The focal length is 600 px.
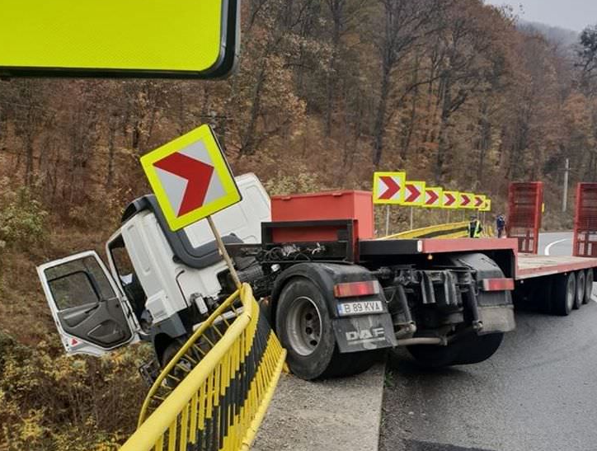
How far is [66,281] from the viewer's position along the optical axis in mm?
8129

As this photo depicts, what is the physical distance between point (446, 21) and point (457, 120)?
742 centimetres

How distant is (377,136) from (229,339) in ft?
114

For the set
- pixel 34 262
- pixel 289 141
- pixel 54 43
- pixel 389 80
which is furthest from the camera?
pixel 389 80

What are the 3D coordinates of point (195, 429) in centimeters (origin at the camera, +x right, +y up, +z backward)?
(-41, -81, -237)

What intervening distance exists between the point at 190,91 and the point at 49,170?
5.00 m

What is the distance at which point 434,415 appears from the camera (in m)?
5.22

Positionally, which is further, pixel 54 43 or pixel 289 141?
pixel 289 141

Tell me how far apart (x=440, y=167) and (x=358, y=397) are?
38.4 metres

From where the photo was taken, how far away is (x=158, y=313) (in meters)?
7.28

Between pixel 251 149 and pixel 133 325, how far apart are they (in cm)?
1502

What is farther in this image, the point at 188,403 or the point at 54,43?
the point at 188,403

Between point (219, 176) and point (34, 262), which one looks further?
point (34, 262)

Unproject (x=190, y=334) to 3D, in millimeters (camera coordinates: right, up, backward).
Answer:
(-1294, -1308, -7190)

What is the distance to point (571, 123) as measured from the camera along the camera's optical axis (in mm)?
56768

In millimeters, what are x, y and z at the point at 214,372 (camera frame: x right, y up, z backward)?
(-385, -675, -2751)

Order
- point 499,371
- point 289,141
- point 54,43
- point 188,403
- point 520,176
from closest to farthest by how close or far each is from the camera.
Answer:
1. point 54,43
2. point 188,403
3. point 499,371
4. point 289,141
5. point 520,176

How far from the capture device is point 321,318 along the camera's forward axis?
205 inches

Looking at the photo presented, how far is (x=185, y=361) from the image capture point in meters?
6.49

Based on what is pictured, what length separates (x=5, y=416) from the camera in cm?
718

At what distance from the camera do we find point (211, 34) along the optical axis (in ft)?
5.07

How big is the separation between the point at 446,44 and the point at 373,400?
38.2m

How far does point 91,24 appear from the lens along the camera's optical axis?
5.13 ft
